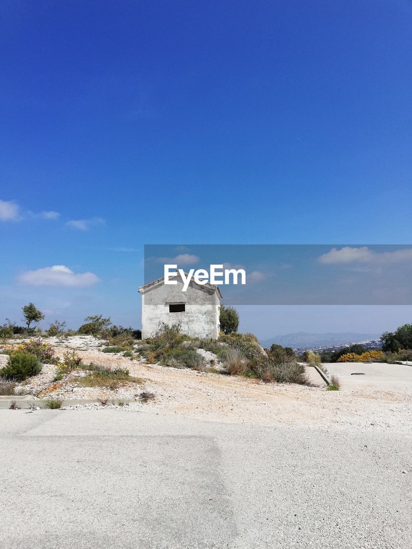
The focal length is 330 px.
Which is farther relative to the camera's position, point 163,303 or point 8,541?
point 163,303

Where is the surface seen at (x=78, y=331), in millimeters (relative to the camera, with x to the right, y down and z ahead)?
(-10566, 4741, 27719)

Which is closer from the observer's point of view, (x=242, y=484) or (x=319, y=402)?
(x=242, y=484)

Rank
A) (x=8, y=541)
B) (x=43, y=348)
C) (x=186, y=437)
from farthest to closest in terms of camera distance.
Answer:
(x=43, y=348)
(x=186, y=437)
(x=8, y=541)

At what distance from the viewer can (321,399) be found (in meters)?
9.67

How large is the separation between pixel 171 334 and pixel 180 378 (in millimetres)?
11343

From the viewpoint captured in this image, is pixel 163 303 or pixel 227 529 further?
pixel 163 303

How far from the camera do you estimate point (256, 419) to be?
7395 mm

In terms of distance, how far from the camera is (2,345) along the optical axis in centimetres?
1930

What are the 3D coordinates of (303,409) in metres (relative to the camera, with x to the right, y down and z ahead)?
(2.41, 3.36, 8.30)

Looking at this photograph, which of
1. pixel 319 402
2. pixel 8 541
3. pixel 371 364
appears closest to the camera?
pixel 8 541

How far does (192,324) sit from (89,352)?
26.0 ft

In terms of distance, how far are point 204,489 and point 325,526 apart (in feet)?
4.65

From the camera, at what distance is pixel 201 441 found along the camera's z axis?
5871mm

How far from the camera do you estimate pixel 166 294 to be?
24.8 m

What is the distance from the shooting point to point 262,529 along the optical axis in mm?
3289

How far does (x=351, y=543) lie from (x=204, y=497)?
62.2 inches

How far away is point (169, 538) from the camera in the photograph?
3.14 m

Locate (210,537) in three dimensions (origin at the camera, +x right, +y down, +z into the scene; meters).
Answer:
(0.04, 2.49, 3.17)

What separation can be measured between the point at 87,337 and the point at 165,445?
70.8 feet

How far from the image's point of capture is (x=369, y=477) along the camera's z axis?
4.44 meters

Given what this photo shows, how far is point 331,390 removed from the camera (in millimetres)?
11461

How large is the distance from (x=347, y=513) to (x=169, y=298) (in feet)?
70.7
